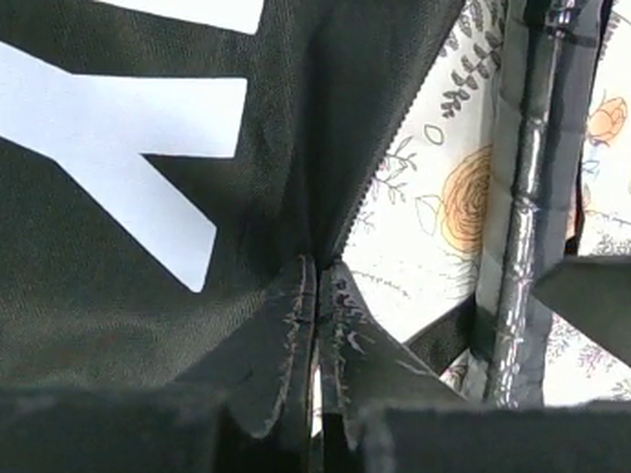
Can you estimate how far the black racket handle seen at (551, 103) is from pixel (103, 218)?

5.0 inches.

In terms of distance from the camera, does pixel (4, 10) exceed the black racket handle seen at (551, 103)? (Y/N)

N.

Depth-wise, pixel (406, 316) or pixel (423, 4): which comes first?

Pixel (423, 4).

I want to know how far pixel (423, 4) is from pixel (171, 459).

4.9 inches.

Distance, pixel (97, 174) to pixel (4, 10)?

1.3 inches.

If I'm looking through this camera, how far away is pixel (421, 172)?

8.5 inches.

